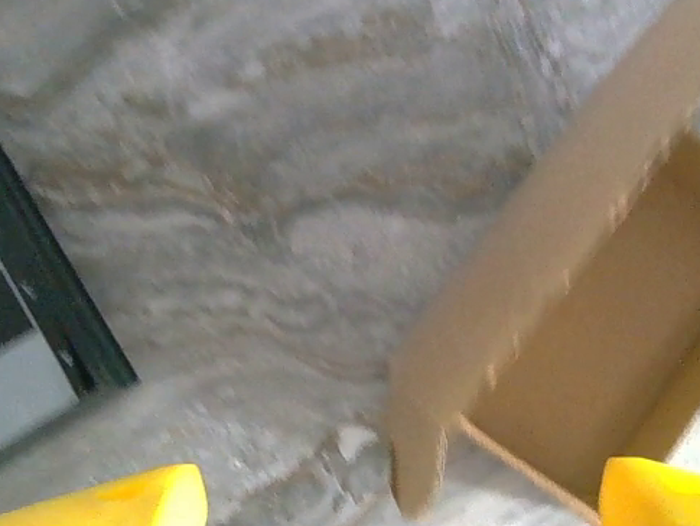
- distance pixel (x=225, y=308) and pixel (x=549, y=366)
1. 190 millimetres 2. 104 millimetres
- 1
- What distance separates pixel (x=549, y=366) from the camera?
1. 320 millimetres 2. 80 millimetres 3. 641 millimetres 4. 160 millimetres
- 1
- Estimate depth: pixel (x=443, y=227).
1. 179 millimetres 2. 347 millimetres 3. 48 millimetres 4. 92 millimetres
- 2
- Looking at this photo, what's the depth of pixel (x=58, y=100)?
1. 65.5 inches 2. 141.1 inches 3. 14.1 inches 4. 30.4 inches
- 3
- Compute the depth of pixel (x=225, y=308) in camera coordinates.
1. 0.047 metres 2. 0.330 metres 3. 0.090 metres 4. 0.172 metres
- 2
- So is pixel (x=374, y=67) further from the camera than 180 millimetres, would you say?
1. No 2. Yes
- 2
